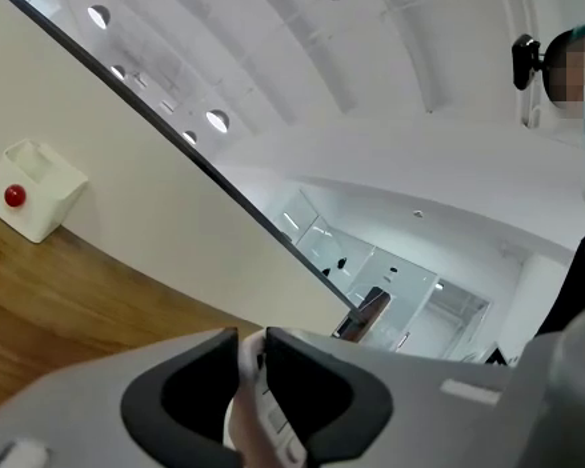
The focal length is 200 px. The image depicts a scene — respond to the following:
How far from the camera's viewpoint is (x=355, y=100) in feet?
9.82

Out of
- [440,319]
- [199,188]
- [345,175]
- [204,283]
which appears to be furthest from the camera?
[440,319]

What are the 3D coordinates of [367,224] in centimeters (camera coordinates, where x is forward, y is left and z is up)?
(405.0, -151.8, 18.6)

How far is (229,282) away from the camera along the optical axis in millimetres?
493

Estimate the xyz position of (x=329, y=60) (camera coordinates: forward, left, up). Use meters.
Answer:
(2.528, -0.657, 2.626)

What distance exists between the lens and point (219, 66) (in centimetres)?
307.7

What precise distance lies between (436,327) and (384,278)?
3.38 m

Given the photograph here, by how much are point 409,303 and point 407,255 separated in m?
0.84

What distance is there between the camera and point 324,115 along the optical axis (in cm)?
350.9

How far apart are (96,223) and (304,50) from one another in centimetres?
360.8

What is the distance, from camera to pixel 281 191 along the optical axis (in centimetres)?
387.4

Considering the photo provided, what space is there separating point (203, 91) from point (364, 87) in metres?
3.44

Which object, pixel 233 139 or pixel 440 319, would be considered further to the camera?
pixel 233 139

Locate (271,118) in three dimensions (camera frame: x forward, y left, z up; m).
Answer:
(4.005, 0.406, 2.528)

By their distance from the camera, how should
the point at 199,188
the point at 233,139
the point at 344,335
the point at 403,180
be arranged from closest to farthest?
the point at 199,188, the point at 344,335, the point at 403,180, the point at 233,139

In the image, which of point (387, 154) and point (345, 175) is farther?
point (345, 175)

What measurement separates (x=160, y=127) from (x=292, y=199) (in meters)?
3.81

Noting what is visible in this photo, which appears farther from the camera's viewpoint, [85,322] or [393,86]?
[393,86]

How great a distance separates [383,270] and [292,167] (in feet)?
8.16

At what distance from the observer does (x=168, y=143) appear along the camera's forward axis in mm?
308

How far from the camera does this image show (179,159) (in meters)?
0.33

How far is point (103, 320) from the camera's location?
0.591 feet

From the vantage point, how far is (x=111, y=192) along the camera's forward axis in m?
0.27
